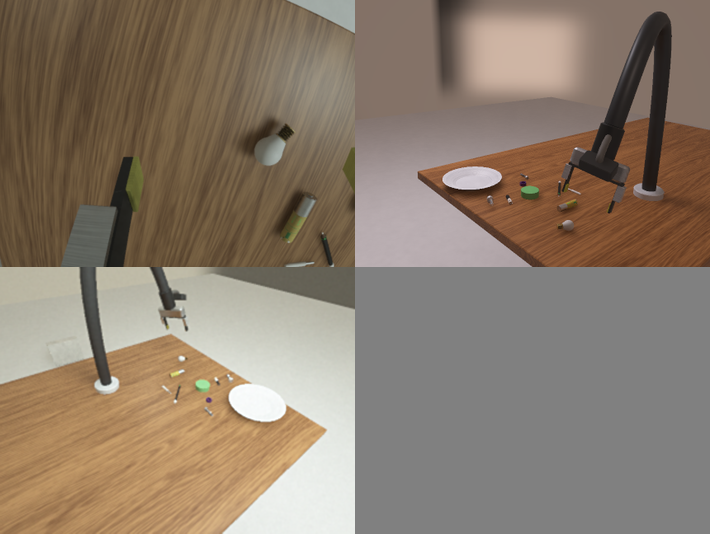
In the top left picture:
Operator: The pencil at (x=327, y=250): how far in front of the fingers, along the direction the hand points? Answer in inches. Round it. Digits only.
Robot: 3
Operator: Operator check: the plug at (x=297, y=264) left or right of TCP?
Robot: right
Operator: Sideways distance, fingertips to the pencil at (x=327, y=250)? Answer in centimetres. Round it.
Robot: right: 16
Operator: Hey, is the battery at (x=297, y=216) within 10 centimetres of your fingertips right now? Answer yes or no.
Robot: No
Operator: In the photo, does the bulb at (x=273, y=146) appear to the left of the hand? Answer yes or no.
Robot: No
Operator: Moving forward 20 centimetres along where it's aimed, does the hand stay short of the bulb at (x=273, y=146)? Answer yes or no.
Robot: No
